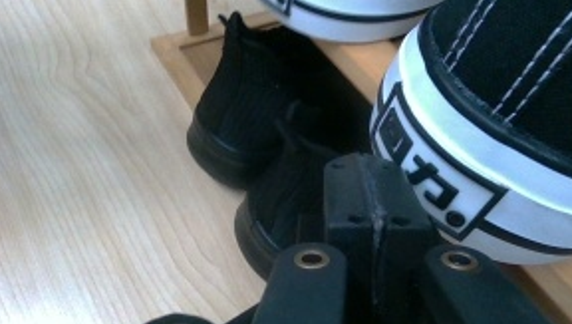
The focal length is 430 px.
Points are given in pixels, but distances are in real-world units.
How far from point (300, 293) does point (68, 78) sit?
391 mm

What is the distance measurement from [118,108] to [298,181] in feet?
0.708

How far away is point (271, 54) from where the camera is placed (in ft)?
0.821

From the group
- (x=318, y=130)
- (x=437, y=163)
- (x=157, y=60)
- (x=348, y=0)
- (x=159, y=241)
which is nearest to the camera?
(x=437, y=163)

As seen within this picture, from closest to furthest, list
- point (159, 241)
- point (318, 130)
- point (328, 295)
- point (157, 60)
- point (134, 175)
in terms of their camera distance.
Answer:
1. point (328, 295)
2. point (318, 130)
3. point (159, 241)
4. point (134, 175)
5. point (157, 60)

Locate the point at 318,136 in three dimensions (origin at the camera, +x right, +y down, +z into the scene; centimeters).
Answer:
(1.8, -1.4, 23.7)

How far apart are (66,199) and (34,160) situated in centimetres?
4.7

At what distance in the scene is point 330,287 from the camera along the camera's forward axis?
0.067m

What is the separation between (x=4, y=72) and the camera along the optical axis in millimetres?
390

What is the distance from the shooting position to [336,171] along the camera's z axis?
0.111 meters

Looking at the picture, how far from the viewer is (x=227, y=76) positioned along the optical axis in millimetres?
274

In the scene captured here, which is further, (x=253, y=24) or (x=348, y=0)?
(x=253, y=24)

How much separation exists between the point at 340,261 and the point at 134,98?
0.351 metres

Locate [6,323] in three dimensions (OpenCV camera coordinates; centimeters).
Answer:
(-16.8, 9.8, 26.9)

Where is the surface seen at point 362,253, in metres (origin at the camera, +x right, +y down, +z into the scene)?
(0.015, 0.018, 0.082)

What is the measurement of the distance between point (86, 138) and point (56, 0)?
0.189m

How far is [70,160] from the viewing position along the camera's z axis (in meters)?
0.343

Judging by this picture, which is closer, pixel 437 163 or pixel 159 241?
pixel 437 163

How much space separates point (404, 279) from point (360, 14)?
10.1 cm

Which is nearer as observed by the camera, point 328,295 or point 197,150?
point 328,295

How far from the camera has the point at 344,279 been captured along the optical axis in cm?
6.9

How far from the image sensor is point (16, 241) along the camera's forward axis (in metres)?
0.301

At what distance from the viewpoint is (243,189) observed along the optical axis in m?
0.340
